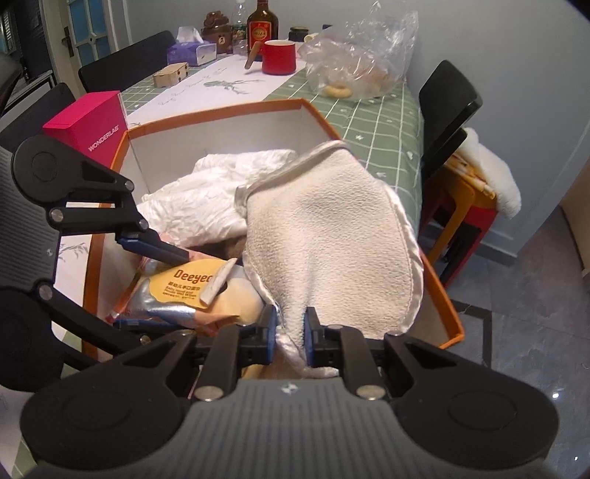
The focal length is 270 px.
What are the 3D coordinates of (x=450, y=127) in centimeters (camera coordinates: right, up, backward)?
(27.1, 20.6, -38.2)

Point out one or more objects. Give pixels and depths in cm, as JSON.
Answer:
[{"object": "cream towel mitt", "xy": [332, 228], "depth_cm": 15.6}, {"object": "red cup", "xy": [278, 57], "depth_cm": 59.5}, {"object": "green table", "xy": [379, 122], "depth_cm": 49.0}, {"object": "orange box", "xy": [221, 112], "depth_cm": 27.8}]

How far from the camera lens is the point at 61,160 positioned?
0.106 metres

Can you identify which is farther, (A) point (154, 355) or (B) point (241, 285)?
(B) point (241, 285)

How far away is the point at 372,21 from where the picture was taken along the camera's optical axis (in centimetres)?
56.4

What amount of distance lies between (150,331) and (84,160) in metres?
0.107

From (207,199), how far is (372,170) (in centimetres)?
27.4

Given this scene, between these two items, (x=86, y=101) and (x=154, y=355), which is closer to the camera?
(x=154, y=355)

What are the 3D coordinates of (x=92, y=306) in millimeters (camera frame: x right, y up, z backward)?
(-130, -38, -144)

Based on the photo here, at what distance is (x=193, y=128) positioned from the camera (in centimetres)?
28.1

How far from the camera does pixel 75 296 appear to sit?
0.252 meters

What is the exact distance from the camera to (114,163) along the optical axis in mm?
214

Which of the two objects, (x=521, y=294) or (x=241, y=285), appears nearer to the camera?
(x=241, y=285)

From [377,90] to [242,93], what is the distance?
0.303 metres

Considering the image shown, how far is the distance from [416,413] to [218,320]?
0.132m

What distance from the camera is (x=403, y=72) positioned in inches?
20.75

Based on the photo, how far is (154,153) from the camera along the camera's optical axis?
0.941ft

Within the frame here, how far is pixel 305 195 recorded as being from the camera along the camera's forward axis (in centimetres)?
16.6
